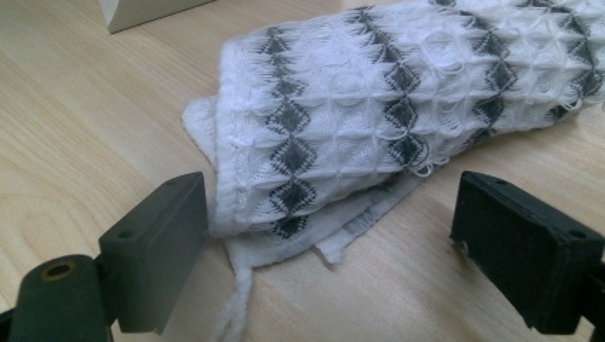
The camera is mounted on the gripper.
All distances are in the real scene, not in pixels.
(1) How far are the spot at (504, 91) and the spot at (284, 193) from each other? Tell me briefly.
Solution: Roughly 8.0 cm.
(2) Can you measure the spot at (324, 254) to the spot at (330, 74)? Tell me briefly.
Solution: About 5.6 cm, straight-line.
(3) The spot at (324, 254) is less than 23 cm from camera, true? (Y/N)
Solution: Y.
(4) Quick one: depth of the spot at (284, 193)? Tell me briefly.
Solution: 8.7 cm or so.
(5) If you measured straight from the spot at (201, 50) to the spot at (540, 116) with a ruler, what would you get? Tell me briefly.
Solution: Approximately 14.4 cm.
